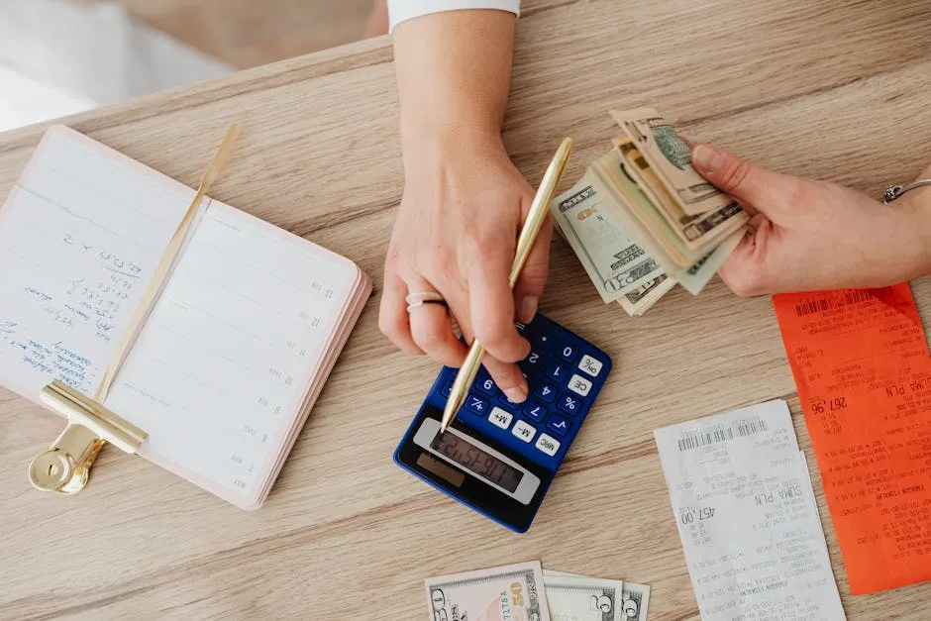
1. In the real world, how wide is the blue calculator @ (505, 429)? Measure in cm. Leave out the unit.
8.0
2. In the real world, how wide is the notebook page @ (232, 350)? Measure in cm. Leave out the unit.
9.2
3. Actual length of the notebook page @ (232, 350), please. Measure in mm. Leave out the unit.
140
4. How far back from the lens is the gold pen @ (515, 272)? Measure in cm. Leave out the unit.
44.6
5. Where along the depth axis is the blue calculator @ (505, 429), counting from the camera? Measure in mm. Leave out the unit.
477
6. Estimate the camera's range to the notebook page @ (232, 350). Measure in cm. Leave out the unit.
47.8
